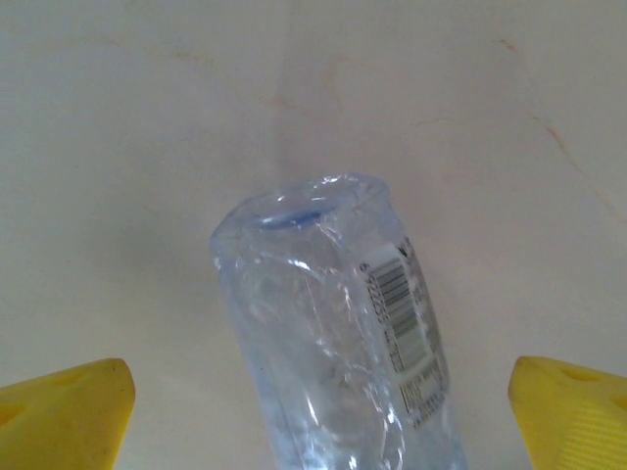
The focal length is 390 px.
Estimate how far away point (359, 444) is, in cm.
9.1
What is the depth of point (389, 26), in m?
0.127
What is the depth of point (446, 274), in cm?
15.1
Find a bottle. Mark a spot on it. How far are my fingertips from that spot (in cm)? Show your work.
Where the fingertips would meet: pixel (320, 377), depth ≈ 9.4 cm
Bottle: pixel (323, 281), depth ≈ 8.1 cm
Forward = object depth − fingertip depth = 8.1 − 9.4 = -1.3 cm
Right of the fingertips ≈ 0.0 cm
Down from the fingertips ≈ -2.5 cm
Distance = √(forward² + right² + down²) = √((-1.3)² + 0.0² + (-2.5)²) = 2.8 cm
